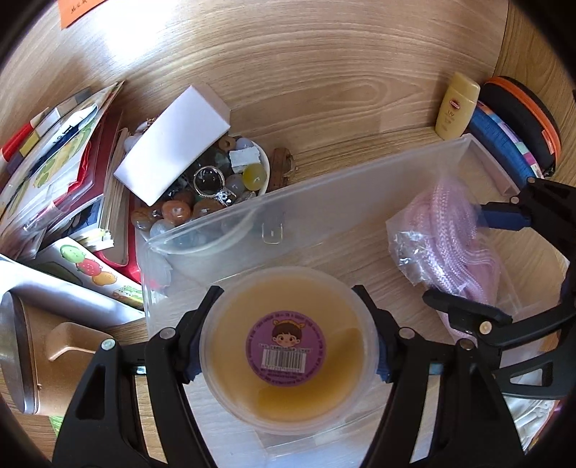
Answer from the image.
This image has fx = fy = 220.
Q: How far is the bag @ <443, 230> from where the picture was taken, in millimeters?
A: In camera coordinates, the bag @ <443, 230> has a depth of 97 millimeters.
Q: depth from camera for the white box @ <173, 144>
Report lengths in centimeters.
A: The depth of the white box @ <173, 144> is 10.0 centimeters.
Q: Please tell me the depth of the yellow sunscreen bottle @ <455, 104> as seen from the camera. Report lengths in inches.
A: From the lens, the yellow sunscreen bottle @ <455, 104> is about 7.2 inches away.
